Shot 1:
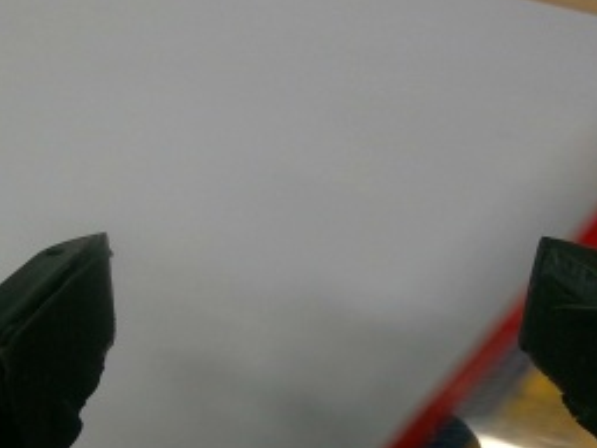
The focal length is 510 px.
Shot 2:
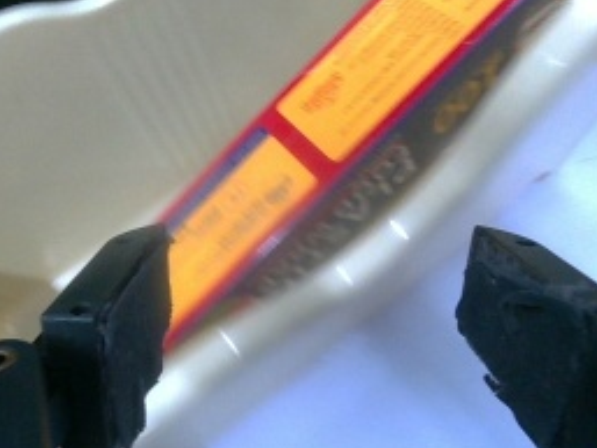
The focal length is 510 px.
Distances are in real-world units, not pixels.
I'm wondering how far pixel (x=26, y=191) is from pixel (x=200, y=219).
roughly 10.3 centimeters
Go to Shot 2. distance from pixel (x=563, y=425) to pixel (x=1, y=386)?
roughly 7.7 centimeters
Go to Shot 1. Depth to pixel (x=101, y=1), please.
roughly 29.8 centimeters
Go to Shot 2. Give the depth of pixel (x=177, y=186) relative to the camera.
roughly 30.5 centimeters
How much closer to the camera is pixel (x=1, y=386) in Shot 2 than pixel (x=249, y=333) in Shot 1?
12.4 centimeters
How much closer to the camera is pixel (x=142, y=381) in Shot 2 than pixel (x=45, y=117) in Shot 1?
15.4 centimeters
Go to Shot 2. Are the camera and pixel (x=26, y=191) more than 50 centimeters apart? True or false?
false
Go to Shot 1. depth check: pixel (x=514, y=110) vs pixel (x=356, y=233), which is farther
pixel (x=514, y=110)
